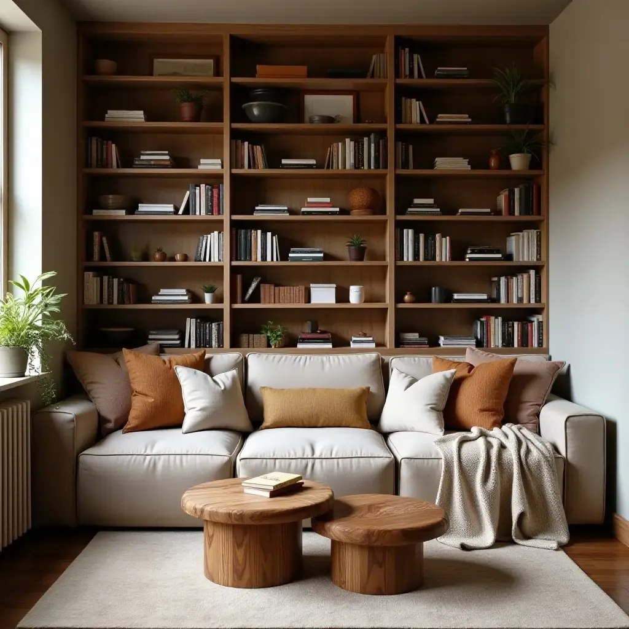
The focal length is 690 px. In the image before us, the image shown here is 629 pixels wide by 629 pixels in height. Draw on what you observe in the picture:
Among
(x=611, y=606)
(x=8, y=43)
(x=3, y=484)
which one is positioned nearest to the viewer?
(x=611, y=606)

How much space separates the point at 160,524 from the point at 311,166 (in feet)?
8.16

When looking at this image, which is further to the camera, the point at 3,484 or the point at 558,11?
the point at 558,11

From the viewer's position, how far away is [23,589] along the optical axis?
111 inches

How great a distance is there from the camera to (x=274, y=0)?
13.7ft

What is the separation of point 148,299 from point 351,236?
149 centimetres

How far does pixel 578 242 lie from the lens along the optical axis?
13.4ft

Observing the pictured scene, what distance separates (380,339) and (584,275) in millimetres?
1480

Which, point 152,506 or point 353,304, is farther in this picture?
point 353,304

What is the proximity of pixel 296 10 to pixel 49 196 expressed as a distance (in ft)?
6.26

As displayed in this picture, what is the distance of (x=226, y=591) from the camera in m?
2.75

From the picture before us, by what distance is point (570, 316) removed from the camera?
13.9ft

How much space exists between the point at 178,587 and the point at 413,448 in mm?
1346

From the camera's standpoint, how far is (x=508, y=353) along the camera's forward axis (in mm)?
4551

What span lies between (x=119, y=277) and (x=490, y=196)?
2.68 metres

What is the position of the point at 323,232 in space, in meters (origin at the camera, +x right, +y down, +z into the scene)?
(0.06, -0.58, 4.89)

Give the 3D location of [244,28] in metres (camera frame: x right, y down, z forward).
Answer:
(-0.46, -1.87, 4.52)

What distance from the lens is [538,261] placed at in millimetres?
4641

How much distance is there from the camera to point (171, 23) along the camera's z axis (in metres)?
4.52

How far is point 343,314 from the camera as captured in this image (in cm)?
491

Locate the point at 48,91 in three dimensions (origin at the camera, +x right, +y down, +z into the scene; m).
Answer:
(-1.53, -1.28, 3.97)

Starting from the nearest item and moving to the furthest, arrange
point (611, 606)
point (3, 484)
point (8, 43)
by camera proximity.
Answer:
point (611, 606), point (3, 484), point (8, 43)

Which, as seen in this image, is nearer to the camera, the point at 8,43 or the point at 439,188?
the point at 8,43
